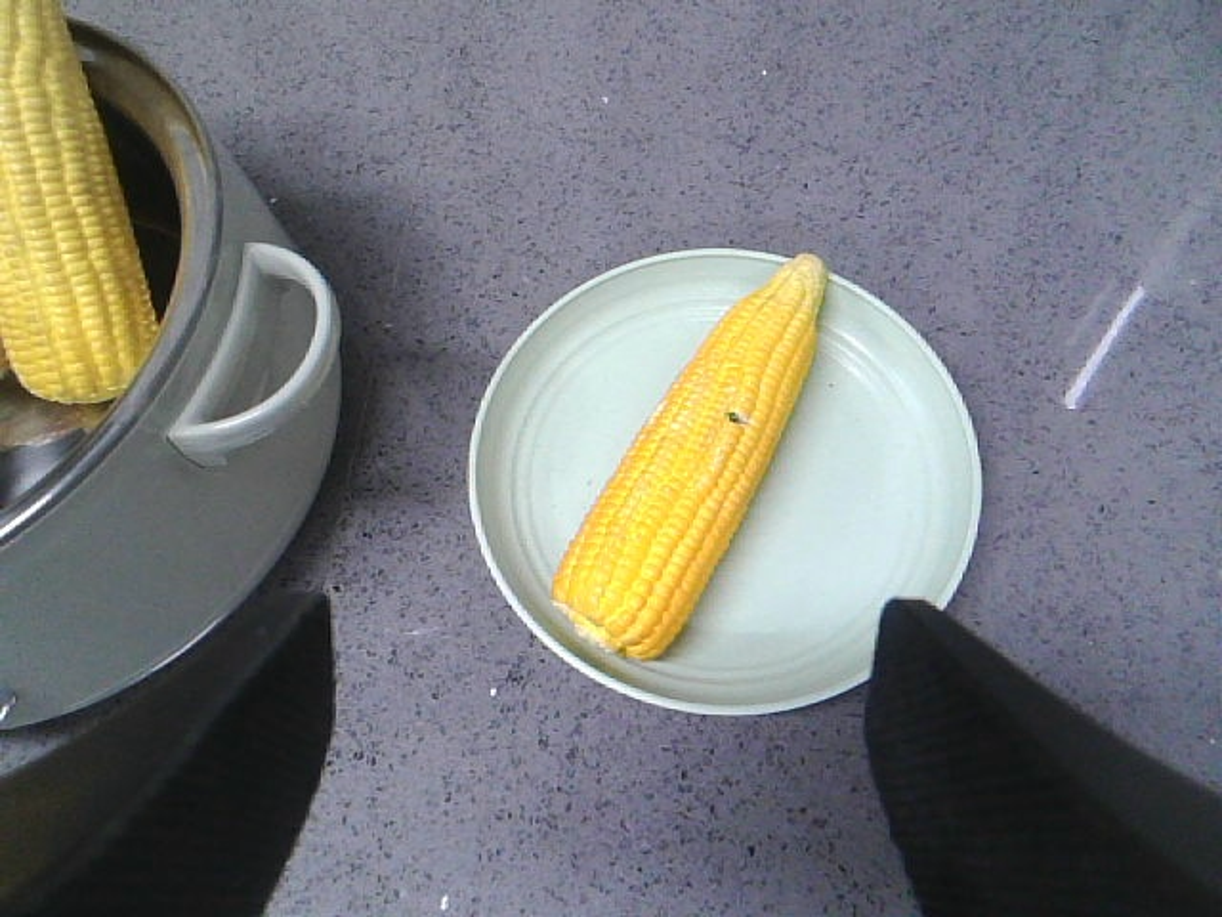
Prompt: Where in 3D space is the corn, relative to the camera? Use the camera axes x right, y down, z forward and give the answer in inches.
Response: [0.5, 1.6, 12.9]

